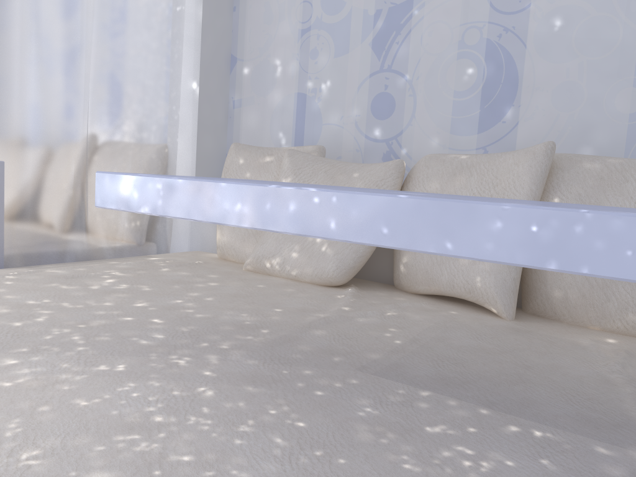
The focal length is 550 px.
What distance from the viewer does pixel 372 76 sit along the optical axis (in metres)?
2.25

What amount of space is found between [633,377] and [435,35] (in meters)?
1.45

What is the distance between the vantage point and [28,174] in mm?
2014

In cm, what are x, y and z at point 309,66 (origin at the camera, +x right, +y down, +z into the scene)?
(-4, -76, 242)

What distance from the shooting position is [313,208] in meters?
0.73

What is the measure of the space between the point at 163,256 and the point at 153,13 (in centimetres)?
105

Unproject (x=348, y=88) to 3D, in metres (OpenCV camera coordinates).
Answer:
(0.13, -0.63, 2.32)

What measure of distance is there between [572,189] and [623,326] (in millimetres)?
395

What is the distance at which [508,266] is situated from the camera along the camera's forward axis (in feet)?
5.11

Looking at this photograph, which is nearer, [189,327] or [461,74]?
[189,327]

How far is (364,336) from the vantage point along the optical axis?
4.21 feet

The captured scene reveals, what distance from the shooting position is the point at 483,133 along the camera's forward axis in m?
2.02

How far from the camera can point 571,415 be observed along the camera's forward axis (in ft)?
3.00

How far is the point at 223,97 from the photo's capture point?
267 centimetres

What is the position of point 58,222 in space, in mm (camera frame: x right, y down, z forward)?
(-992, -60, 2103)

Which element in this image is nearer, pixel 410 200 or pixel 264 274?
pixel 410 200

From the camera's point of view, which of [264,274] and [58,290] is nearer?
[58,290]

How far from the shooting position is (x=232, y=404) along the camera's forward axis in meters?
0.84

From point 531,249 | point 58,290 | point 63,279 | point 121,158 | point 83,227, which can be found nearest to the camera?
point 531,249

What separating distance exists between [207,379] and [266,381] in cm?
10

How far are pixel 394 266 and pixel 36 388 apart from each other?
126 centimetres

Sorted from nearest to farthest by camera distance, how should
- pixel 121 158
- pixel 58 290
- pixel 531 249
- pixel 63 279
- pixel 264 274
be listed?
pixel 531 249 < pixel 58 290 < pixel 63 279 < pixel 264 274 < pixel 121 158

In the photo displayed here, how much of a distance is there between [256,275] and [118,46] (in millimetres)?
1107
